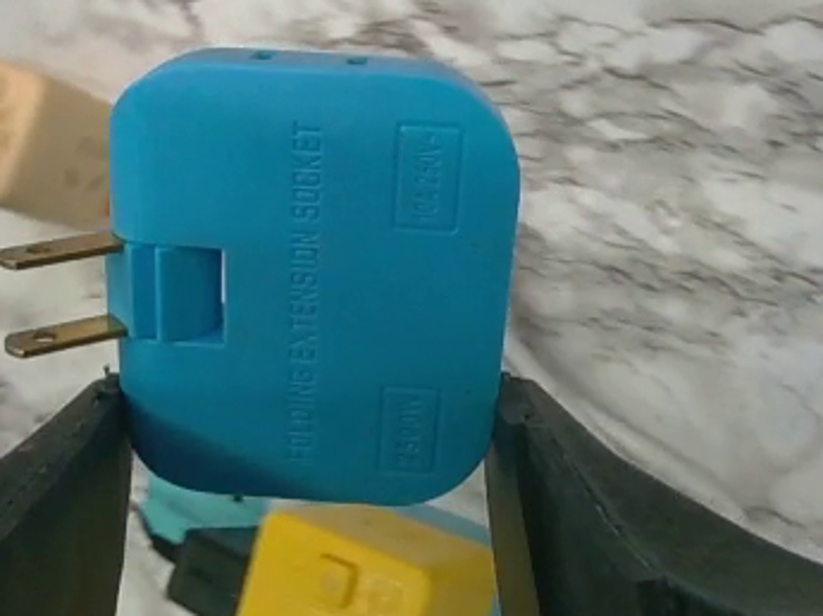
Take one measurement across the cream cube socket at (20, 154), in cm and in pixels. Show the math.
Real span: about 5.5 cm
Edges: (3, 207), (47, 75)
Span in pixels = sqrt((47 - 3)^2 + (207 - 75)^2) = 139 px
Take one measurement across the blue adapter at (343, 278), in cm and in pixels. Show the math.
Real span: about 5.7 cm
Edges: (107, 256), (506, 294)
Span in pixels = sqrt((506 - 107)^2 + (294 - 256)^2) = 401 px
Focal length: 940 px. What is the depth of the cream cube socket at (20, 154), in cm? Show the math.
Distance = focal length * real span / span in pixels = 940 * 5.5 / 139 = 37.2 cm
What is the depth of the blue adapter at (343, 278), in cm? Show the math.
Distance = focal length * real span / span in pixels = 940 * 5.7 / 401 = 13.4 cm
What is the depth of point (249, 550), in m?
0.311
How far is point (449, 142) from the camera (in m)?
0.123
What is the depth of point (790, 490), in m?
0.298
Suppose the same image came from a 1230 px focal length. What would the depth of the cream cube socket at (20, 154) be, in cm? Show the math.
Distance = focal length * real span / span in pixels = 1230 * 5.5 / 139 = 48.7 cm
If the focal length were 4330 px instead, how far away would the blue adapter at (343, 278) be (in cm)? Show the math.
Distance = focal length * real span / span in pixels = 4330 * 5.7 / 401 = 61.5 cm
